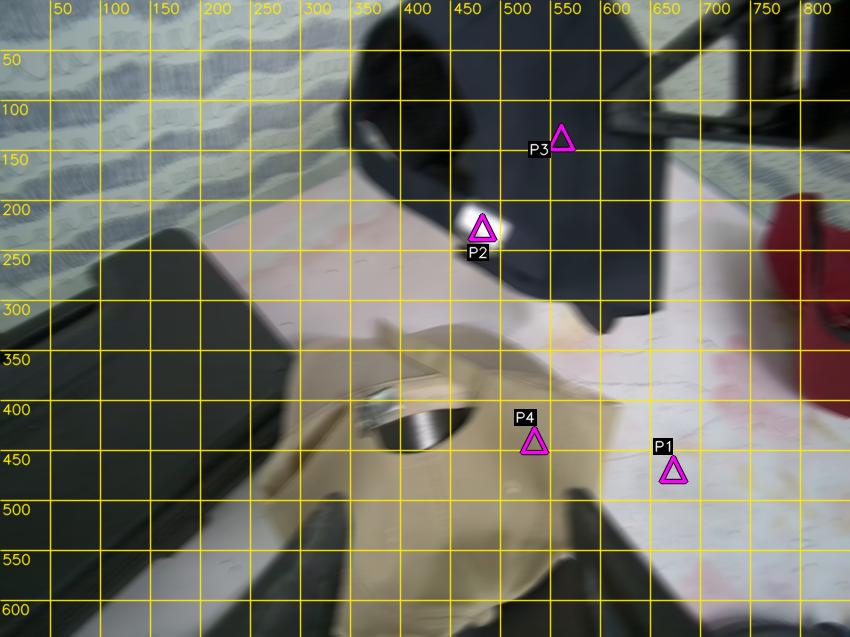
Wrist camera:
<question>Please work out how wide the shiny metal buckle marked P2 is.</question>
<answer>0.022 m</answer>
